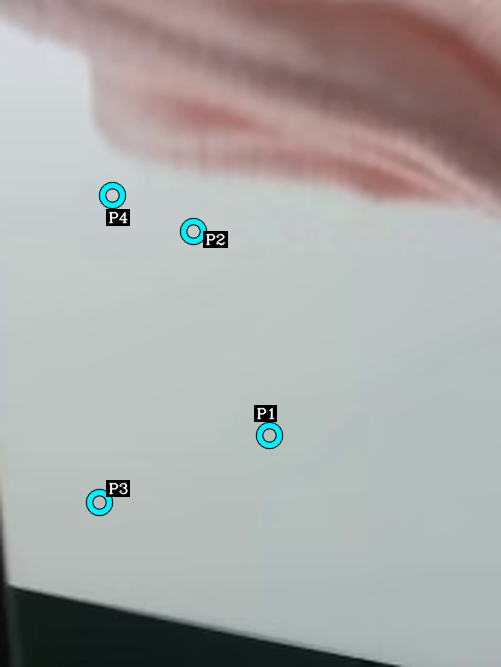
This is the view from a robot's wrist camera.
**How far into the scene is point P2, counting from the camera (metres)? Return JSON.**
{"result_m": 0.259}

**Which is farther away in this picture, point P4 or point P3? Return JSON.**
{"result": "point P3"}

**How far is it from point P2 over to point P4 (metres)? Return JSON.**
{"result_m": 0.017}

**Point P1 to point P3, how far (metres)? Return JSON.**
{"result_m": 0.061}

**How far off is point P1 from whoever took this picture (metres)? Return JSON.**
{"result_m": 0.328}

